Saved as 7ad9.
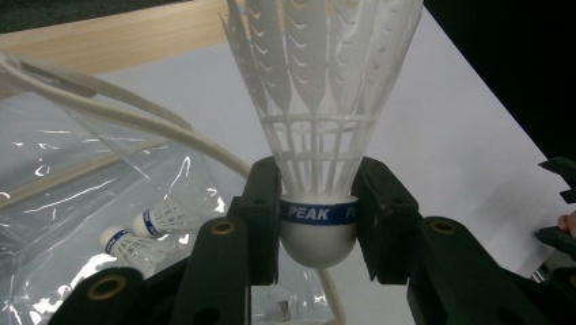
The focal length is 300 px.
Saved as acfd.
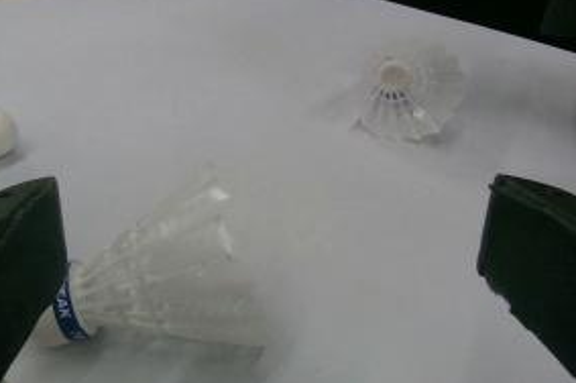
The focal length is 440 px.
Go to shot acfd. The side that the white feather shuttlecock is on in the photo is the right.
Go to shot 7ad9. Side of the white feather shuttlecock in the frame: left.
